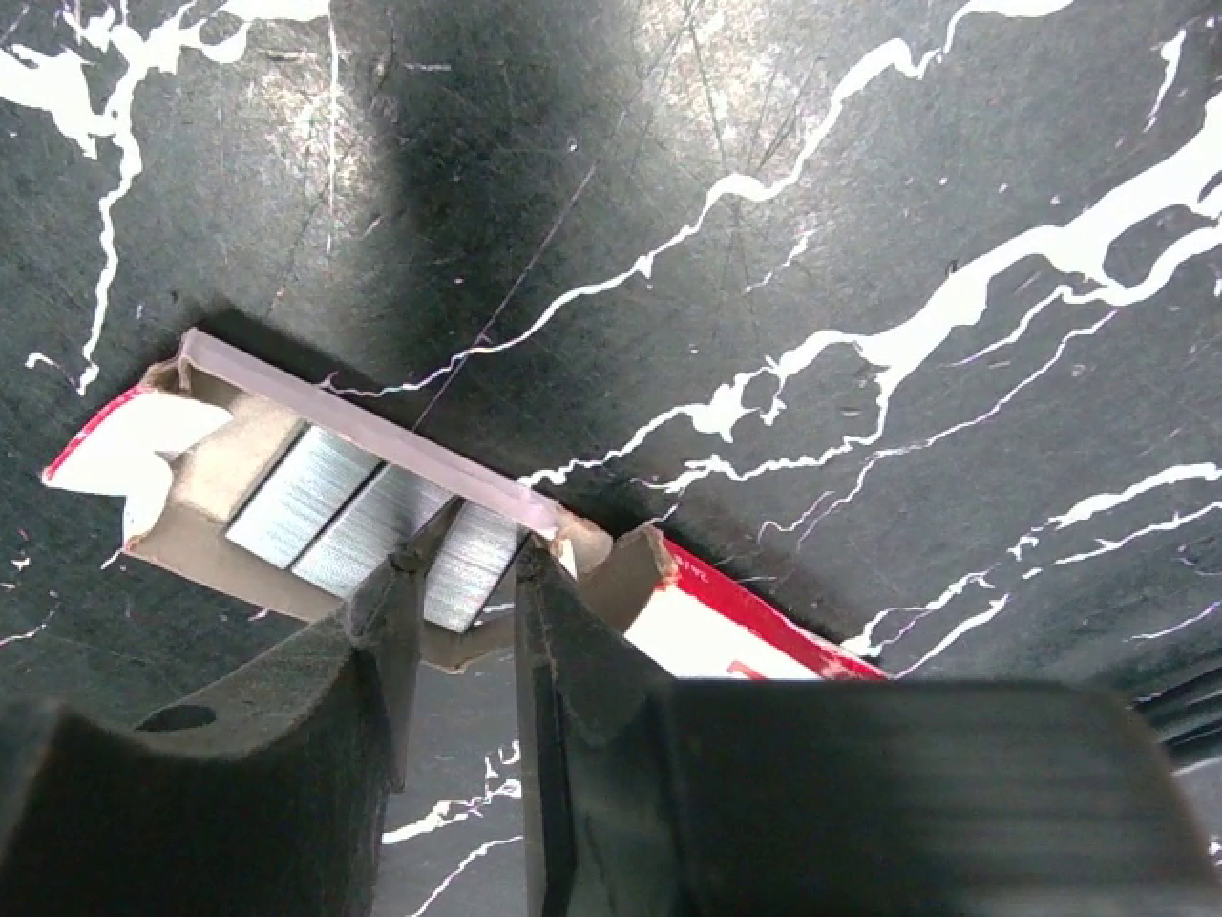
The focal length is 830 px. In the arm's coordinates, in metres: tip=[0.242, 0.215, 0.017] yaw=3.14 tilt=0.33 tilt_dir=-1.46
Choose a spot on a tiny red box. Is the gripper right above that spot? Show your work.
Tiny red box: at (766, 631)
Where the gripper would land: (466, 544)
Error right in the picture ≈ 0.056 m
Error up in the picture ≈ -0.013 m
Picture right, in the arm's axes = (cos(yaw), sin(yaw)) = (cos(3.14), sin(3.14)) = (-1.000, 0.002)
Picture up, in the arm's axes = (-sin(yaw), cos(yaw)) = (-0.002, -1.000)
Move = error right · picture right + error up · picture up = 0.056 · (-1.000, 0.002) + (-0.013) · (-0.002, -1.000) = (-0.056, 0.013) m
Target = tip + move = (0.242, 0.215) + (-0.056, 0.013) = (0.186, 0.228) m
Length of the move = √((-0.056)² + 0.013²) = 0.057 m
Lined up (within 0.02 m)? 0.057 ≥ 0.02, so no
